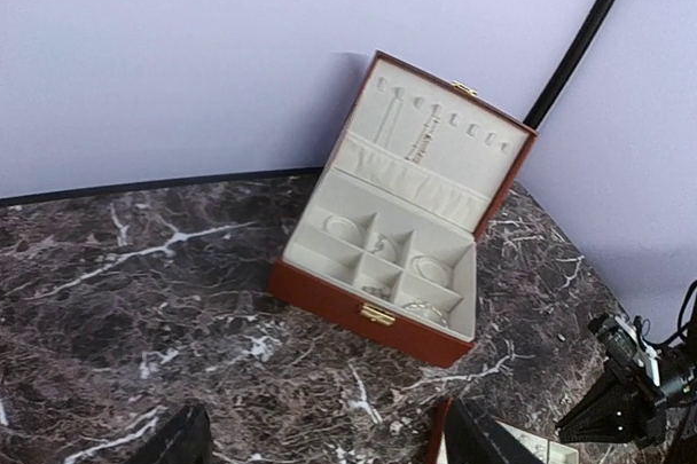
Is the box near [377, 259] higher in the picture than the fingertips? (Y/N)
Y.

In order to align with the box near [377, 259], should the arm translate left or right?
Right.

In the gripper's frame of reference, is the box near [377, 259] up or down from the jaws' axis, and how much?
Down 5.8 inches.

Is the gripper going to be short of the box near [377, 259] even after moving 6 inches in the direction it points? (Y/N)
Y.

